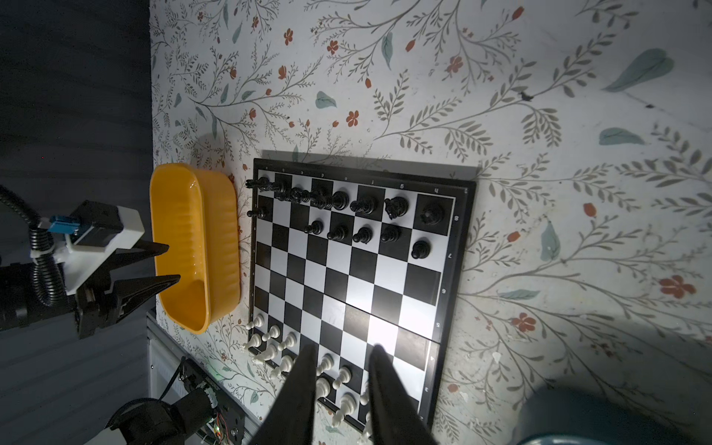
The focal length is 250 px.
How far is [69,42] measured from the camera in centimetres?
45.7

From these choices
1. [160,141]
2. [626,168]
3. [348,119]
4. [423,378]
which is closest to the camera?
[626,168]

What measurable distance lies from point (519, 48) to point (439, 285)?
0.19m

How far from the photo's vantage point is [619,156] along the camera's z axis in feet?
0.56

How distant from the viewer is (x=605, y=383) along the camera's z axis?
0.610ft

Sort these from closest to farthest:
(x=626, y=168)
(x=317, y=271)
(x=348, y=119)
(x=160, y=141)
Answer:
(x=626, y=168) → (x=348, y=119) → (x=317, y=271) → (x=160, y=141)

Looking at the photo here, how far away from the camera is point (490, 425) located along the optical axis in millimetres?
231

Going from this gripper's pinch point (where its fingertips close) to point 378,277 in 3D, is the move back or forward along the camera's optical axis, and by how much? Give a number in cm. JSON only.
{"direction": "forward", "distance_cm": 16.8}

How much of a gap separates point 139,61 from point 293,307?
609mm

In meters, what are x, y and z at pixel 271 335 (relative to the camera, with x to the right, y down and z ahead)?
(-0.100, 0.155, 0.347)

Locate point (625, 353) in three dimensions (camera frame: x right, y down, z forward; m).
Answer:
(0.203, 0.092, 0.179)

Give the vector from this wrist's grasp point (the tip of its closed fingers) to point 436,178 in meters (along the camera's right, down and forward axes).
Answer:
(0.084, -0.083, 0.129)

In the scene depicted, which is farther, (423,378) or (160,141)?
(160,141)

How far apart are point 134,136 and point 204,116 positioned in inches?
10.33

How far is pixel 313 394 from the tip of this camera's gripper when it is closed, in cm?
1.8

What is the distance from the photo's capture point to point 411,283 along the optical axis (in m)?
0.24

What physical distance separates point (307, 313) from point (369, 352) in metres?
0.09

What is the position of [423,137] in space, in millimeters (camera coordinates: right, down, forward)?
(77, -72, 240)

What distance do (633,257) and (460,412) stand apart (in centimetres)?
19.1

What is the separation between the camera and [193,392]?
48.2 centimetres

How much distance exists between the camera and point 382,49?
9.98 inches

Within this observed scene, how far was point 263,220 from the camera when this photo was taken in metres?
0.35

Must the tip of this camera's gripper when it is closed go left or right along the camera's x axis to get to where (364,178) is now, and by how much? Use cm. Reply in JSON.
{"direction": "right", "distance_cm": 2.3}

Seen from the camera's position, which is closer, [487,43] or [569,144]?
[569,144]

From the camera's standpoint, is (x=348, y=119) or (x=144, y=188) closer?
(x=348, y=119)

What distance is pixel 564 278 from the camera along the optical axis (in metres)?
0.19

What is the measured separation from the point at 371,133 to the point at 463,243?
5.47 inches
